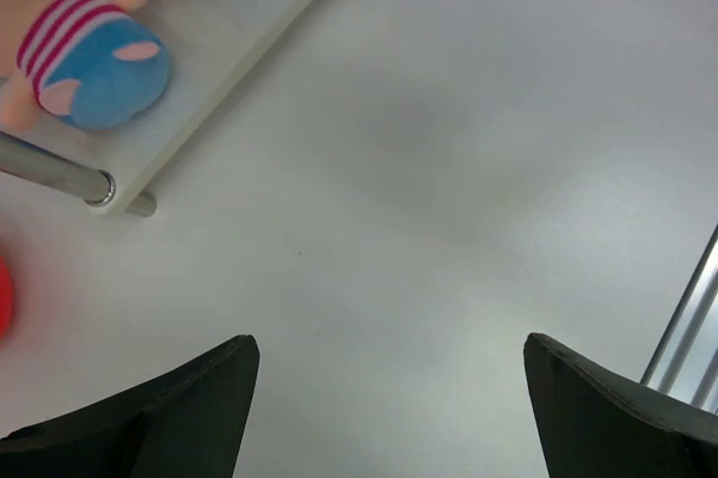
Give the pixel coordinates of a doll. 87,66
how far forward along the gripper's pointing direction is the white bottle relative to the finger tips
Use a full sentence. I don't see the white bottle anywhere in the frame.
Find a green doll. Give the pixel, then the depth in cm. I can't tell, because I don't see any green doll.
